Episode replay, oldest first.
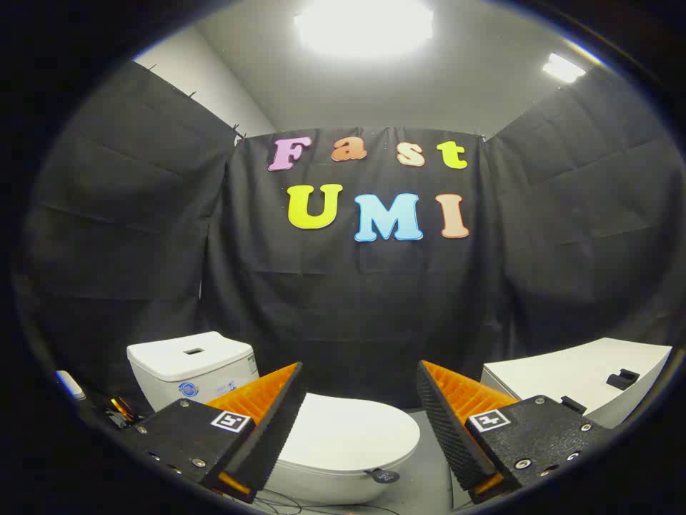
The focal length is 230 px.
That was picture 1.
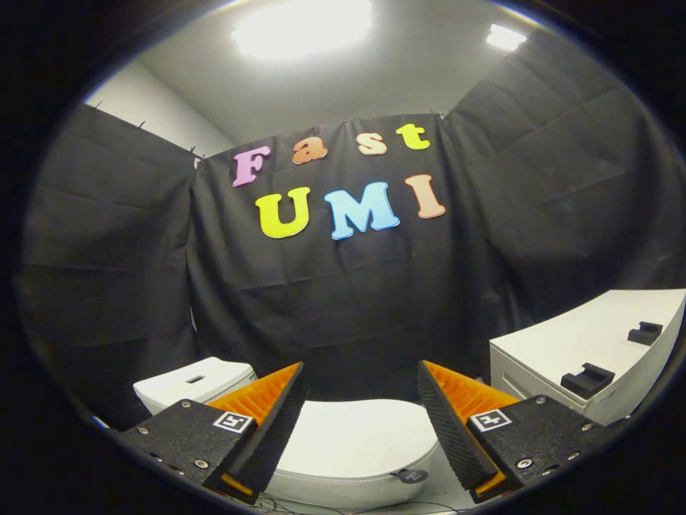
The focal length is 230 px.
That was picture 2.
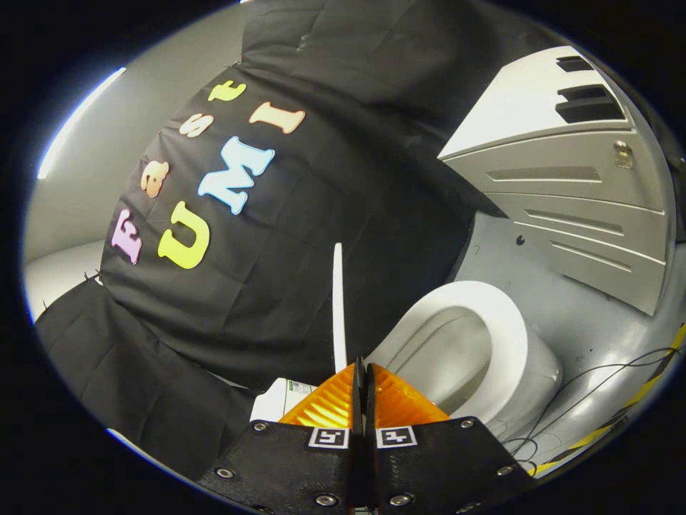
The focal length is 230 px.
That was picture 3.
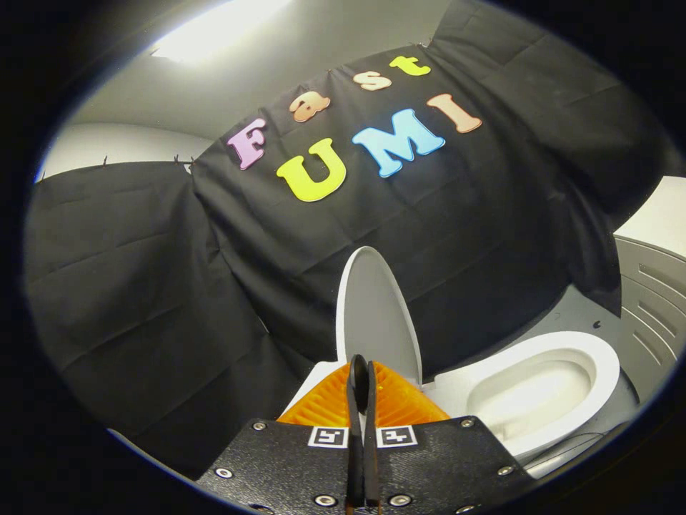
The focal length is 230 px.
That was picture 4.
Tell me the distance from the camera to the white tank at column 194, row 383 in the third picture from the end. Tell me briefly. Somewhere near 411 mm.
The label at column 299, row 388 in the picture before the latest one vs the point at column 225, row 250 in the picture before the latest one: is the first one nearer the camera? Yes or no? yes
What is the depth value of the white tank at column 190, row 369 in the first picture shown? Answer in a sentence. That's 374 mm.
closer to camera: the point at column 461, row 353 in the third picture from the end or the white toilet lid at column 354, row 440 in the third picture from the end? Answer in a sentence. It's the white toilet lid at column 354, row 440 in the third picture from the end.
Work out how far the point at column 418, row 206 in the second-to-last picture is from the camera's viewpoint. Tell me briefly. 1132 mm.
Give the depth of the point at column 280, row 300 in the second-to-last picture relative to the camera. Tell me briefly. Estimated at 1041 mm.
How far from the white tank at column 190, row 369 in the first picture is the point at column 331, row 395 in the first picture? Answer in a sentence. They're about 972 mm apart.
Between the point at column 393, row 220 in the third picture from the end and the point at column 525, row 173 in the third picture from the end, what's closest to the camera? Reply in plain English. The point at column 525, row 173 in the third picture from the end, I think.
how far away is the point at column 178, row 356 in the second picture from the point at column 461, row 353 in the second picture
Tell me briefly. Looks like 1531 mm.
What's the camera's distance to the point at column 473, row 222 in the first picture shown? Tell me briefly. Estimated at 1162 mm.
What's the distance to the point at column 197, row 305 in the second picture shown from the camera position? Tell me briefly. Roughly 1091 mm from the viewpoint.
